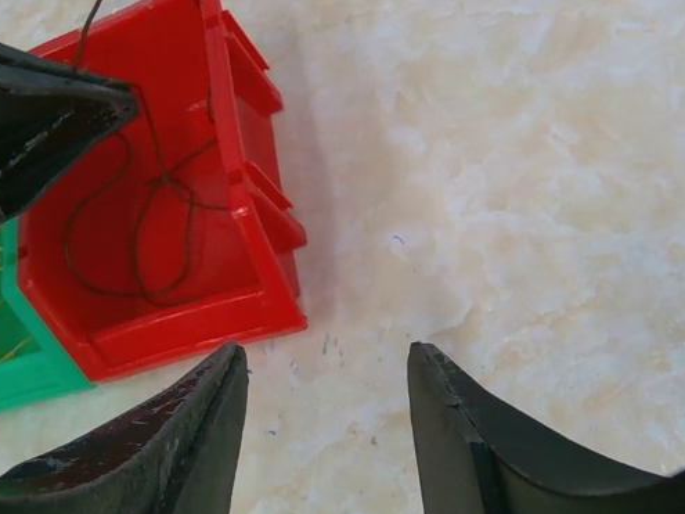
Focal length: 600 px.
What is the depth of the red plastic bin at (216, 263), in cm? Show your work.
Physical size ≈ 18.1 cm
Edges: (104, 18), (192, 353)
Size in the image = √((192 − 104)² + (353 − 18)²) = 346 px
Depth = focal length × physical size / size in the image = 600 × 18.1 / 346 = 31.4 cm
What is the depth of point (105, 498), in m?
0.059
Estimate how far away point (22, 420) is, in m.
0.353
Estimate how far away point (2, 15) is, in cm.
48.1
